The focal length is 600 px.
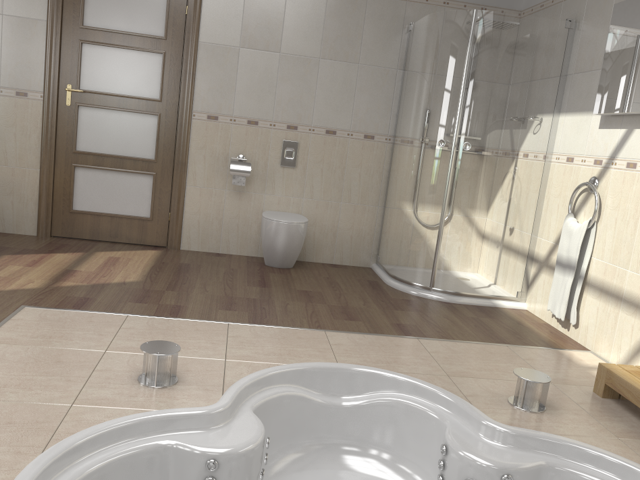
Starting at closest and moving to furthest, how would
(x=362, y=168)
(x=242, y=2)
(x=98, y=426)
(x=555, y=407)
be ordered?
(x=98, y=426), (x=555, y=407), (x=242, y=2), (x=362, y=168)

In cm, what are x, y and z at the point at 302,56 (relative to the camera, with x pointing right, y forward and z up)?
(-14, 450, 139)

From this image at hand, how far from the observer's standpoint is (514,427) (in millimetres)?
2231

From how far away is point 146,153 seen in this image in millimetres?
4521

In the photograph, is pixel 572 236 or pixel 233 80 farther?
pixel 233 80

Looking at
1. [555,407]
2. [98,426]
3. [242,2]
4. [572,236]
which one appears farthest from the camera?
[242,2]

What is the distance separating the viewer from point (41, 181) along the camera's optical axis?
441 cm

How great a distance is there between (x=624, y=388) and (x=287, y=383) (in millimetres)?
1415

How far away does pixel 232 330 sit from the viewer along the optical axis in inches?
116

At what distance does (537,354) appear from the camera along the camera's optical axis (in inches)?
125

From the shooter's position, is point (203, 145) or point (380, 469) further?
point (203, 145)

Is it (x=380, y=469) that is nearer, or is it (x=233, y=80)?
(x=380, y=469)

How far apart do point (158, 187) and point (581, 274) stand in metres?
3.01

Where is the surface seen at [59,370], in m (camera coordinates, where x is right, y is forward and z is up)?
(-0.99, 2.26, -0.49)

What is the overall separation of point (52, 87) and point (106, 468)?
11.0 ft

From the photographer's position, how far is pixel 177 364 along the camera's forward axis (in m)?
2.32

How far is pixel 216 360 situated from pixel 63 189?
259cm

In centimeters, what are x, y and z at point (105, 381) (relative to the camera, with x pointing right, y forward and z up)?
(-80, 221, -53)

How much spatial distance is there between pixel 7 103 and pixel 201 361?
9.61 ft

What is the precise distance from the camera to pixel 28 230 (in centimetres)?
448

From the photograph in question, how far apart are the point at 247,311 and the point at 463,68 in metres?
2.09

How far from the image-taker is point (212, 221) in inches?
183

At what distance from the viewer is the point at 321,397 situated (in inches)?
102
